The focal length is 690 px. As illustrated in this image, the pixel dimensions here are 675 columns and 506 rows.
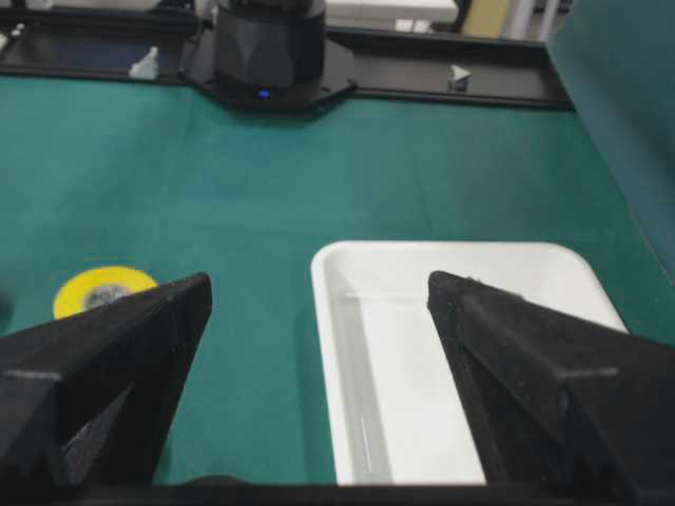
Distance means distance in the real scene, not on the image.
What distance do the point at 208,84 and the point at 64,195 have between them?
0.203m

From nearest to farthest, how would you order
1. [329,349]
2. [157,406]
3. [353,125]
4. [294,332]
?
[157,406], [329,349], [294,332], [353,125]

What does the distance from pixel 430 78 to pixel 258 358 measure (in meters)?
0.484

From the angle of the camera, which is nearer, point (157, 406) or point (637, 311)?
point (157, 406)

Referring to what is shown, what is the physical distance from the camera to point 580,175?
713 mm

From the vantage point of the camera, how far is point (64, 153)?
63.8 cm

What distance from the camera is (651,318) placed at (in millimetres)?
557

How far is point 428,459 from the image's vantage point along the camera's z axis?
1.420 ft

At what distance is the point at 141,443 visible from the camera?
120mm

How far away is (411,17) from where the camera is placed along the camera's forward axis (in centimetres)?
116.6

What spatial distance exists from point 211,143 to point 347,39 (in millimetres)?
288

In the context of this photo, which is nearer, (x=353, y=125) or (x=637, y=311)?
(x=637, y=311)

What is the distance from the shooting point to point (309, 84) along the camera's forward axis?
72.6 centimetres

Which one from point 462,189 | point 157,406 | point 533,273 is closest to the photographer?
point 157,406

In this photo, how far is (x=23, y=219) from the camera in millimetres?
563

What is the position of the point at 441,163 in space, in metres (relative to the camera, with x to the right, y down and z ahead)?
(0.109, -0.100, 0.697)

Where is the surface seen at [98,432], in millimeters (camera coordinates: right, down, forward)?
(-42, 30, 121)

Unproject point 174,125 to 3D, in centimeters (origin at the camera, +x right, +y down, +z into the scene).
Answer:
(-16.2, -13.8, 69.4)

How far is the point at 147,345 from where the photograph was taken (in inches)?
4.56

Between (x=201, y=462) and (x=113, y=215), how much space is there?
0.254 metres

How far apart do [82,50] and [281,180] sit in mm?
329

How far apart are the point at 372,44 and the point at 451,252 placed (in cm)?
44.0
